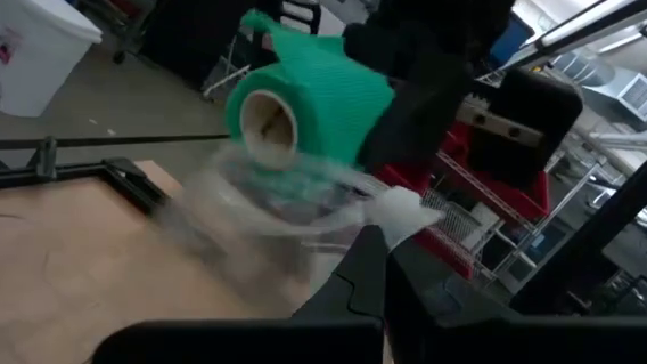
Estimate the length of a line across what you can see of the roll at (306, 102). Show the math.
Real size ≈ 5.3 cm
Endpoints: (239, 82), (373, 123)
Apparent size = √((373 − 239)² + (123 − 82)²) = 140 px
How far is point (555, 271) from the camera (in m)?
0.60
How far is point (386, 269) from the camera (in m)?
0.08
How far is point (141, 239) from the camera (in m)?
0.61
